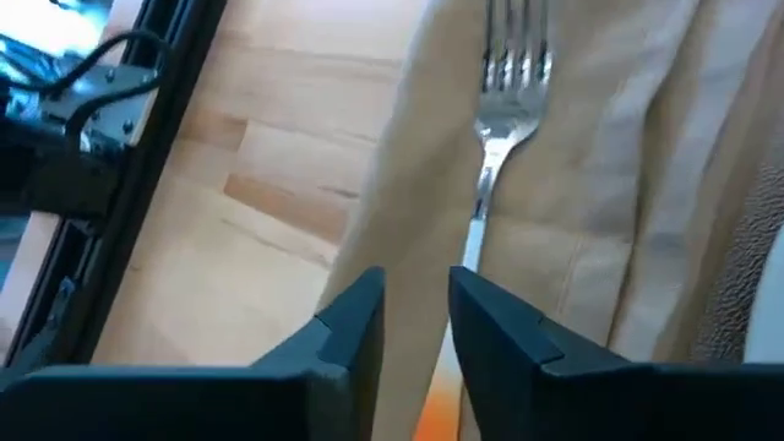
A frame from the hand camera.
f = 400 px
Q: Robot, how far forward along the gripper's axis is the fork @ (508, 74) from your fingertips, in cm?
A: 5.9
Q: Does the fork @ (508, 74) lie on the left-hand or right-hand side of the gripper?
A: right
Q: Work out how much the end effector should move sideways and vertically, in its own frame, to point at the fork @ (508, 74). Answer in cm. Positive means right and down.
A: [3.2, -5.5]
